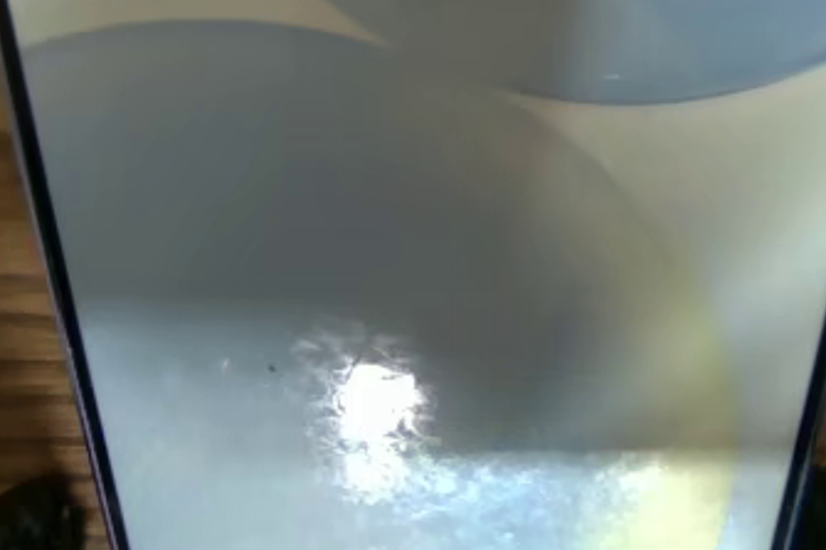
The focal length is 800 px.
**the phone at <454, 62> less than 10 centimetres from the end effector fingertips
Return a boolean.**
true

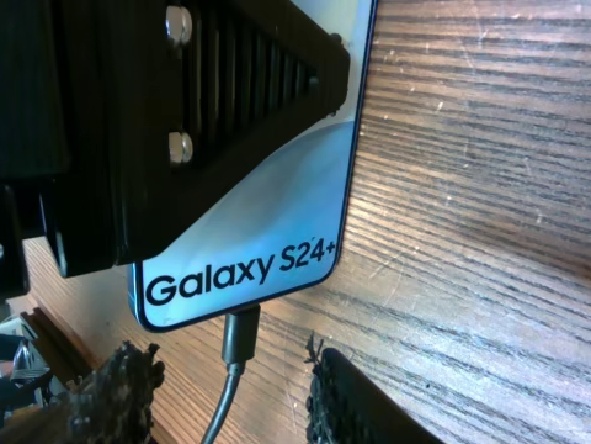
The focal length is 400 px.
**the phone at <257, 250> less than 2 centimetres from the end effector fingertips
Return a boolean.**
false

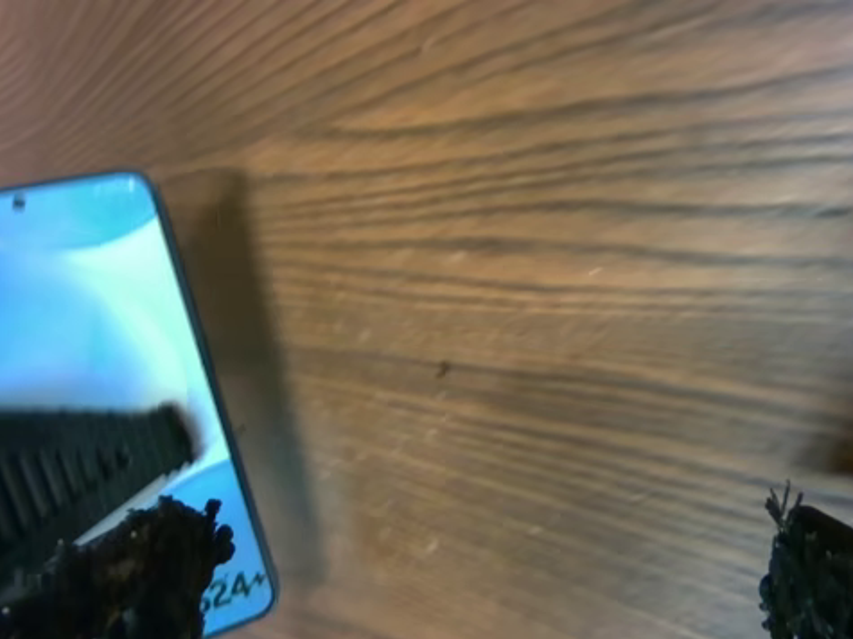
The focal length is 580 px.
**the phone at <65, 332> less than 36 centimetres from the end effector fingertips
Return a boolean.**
true

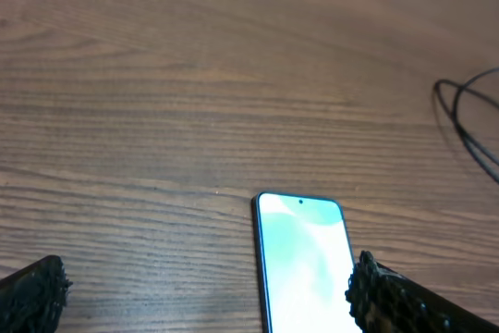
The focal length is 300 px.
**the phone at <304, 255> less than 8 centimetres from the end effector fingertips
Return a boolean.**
false

